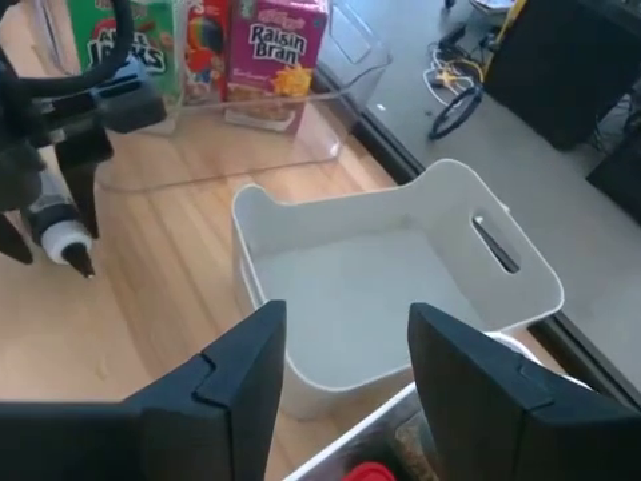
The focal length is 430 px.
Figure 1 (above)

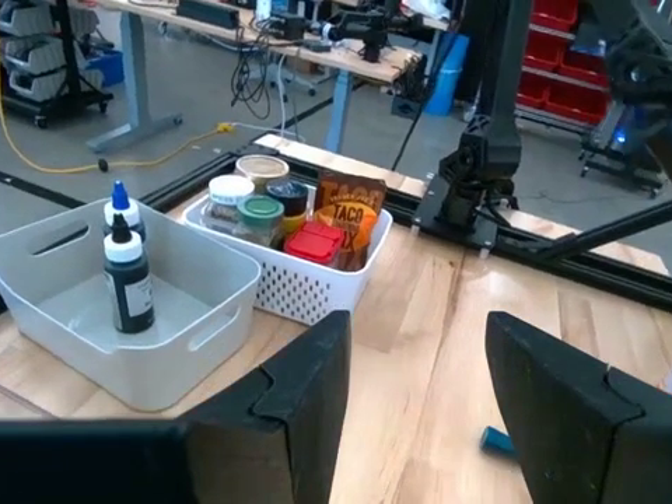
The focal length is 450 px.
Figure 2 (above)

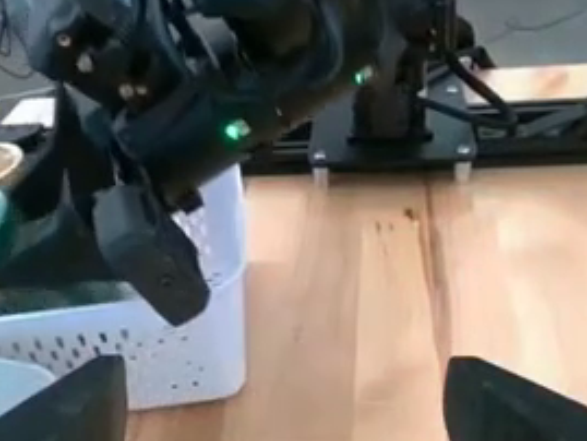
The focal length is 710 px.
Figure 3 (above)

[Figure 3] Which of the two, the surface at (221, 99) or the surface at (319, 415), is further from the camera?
surface at (319, 415)
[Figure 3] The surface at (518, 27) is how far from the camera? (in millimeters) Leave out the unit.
3106
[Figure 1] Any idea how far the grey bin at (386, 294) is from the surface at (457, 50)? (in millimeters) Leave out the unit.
2566
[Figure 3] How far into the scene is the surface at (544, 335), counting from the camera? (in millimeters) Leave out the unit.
410
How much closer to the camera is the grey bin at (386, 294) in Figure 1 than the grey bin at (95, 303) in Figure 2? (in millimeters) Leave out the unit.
122
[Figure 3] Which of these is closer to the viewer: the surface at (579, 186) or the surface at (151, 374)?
surface at (151, 374)
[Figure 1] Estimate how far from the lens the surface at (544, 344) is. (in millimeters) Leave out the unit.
361
